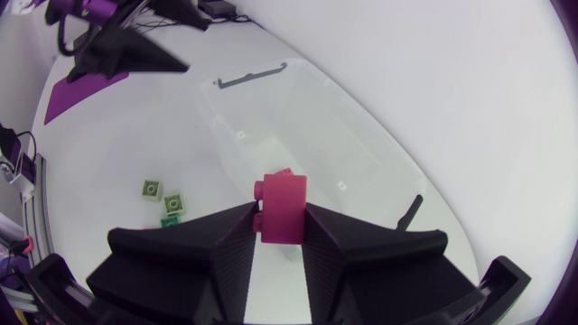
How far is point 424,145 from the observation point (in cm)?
47.2

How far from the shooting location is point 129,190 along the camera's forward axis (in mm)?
299

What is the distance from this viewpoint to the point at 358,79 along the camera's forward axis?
561 mm

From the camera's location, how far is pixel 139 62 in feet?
0.457

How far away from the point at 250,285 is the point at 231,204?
14.1 centimetres

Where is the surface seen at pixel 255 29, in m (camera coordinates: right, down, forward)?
(-0.108, -0.516, 0.748)

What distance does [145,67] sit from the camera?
147 millimetres

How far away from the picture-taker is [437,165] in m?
0.454

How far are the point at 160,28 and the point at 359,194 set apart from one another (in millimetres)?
945

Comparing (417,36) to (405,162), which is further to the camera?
(417,36)

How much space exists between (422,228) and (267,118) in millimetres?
439

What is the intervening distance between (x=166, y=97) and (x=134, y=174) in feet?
0.713

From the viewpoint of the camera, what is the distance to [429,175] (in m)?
0.486

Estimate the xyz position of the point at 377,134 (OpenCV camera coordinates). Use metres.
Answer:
(0.133, -0.024, 0.261)

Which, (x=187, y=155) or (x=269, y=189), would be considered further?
(x=187, y=155)

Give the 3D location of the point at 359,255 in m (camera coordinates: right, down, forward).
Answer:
(0.019, 0.024, 0.042)

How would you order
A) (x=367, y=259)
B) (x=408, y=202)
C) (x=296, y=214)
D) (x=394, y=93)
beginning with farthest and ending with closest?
(x=394, y=93) → (x=408, y=202) → (x=296, y=214) → (x=367, y=259)

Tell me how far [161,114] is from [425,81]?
25.26 inches

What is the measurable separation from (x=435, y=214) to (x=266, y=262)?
0.450m

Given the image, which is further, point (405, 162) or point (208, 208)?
point (208, 208)

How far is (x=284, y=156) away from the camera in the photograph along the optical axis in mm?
415

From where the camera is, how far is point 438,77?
14.30 inches

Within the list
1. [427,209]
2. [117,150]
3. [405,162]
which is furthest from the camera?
[427,209]
